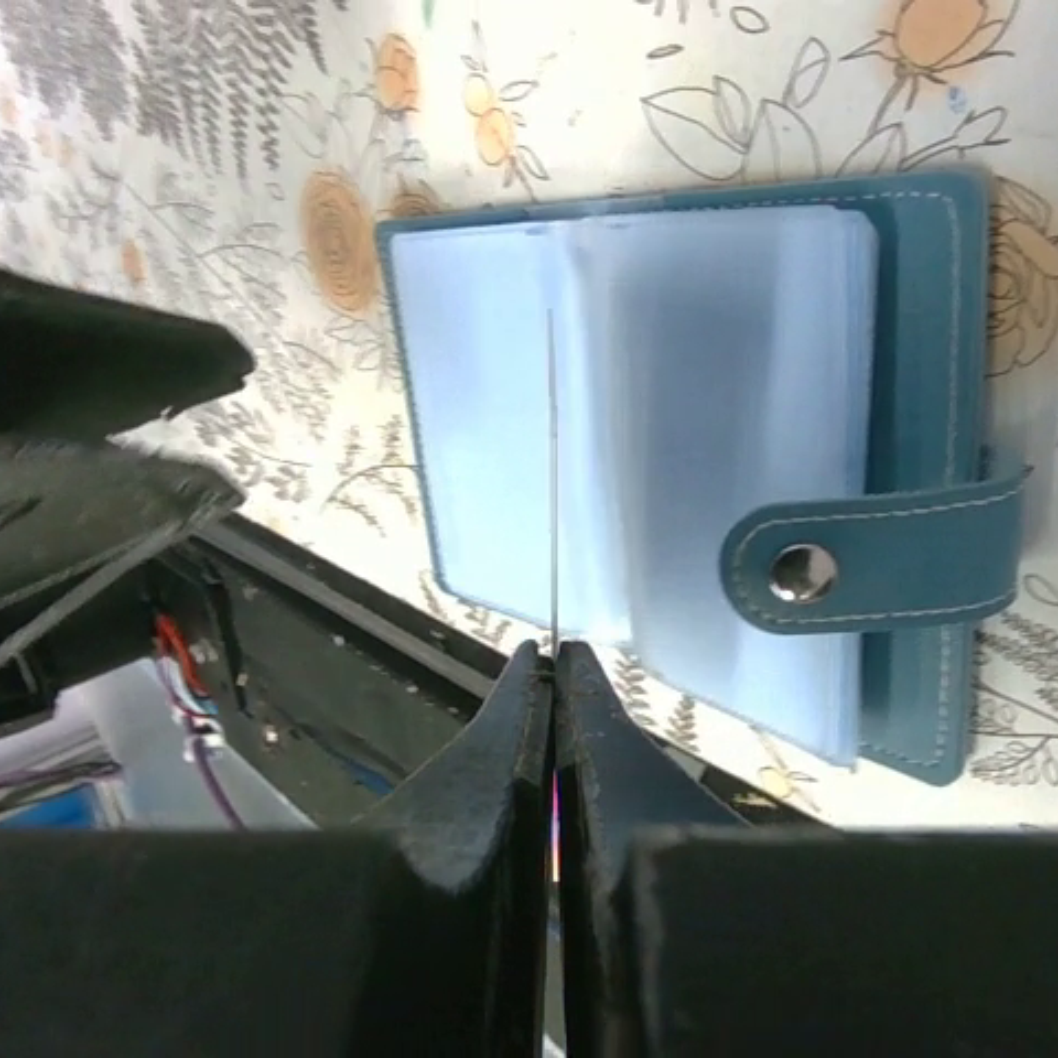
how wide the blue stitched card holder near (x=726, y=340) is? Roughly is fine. 10 cm
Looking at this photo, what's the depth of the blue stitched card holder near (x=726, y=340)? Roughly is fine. 16 cm
